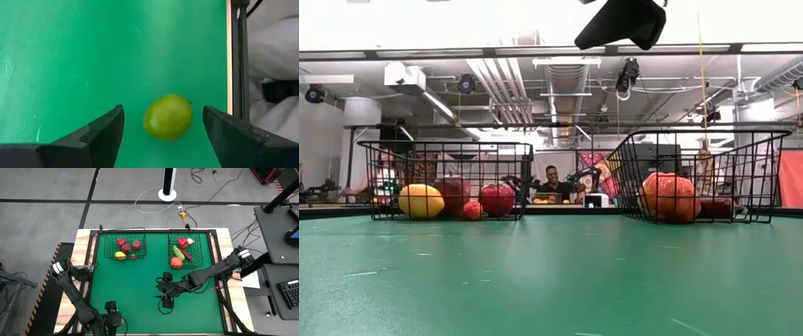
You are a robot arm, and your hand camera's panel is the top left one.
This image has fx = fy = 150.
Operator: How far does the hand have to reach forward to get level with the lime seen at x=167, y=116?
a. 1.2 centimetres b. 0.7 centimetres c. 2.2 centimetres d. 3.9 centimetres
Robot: c.
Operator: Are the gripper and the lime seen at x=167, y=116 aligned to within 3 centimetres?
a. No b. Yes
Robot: b.
